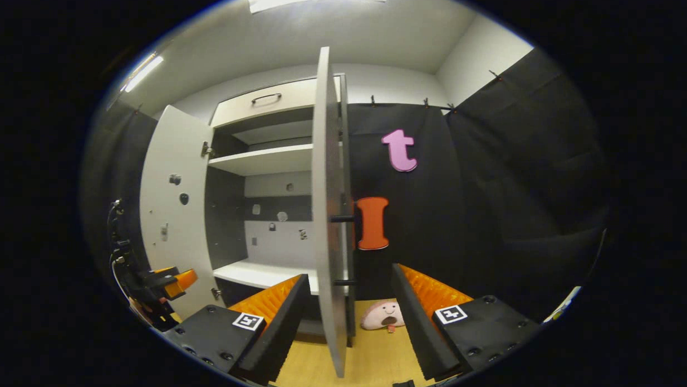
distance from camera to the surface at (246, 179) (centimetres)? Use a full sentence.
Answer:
The image puts the surface at (246, 179) at a depth of 76.0 cm.
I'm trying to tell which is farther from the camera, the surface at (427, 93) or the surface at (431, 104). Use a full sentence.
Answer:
Between the surface at (427, 93) and the surface at (431, 104), the object deeper in the scene is the surface at (427, 93).
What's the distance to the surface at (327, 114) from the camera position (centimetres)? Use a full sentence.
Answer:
From the look of it, the surface at (327, 114) is 21.4 cm from the camera.
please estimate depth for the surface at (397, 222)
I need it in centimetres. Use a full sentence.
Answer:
The surface at (397, 222) is at a depth of 80.1 cm.
